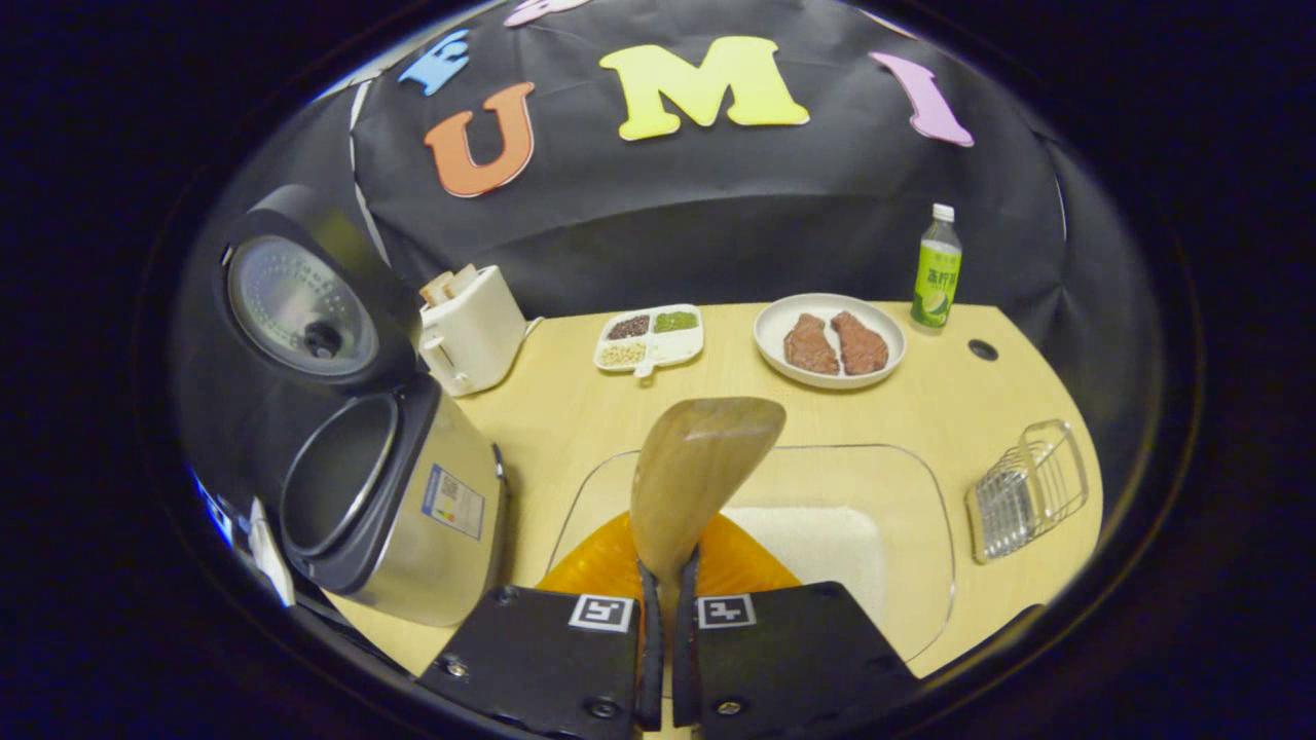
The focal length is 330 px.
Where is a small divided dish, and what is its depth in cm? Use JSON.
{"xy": [655, 340], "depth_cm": 48.0}
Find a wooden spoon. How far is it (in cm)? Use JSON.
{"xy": [710, 438], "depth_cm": 7.5}
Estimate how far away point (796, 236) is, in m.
0.525
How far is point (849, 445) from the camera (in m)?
0.277
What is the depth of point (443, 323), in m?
0.377
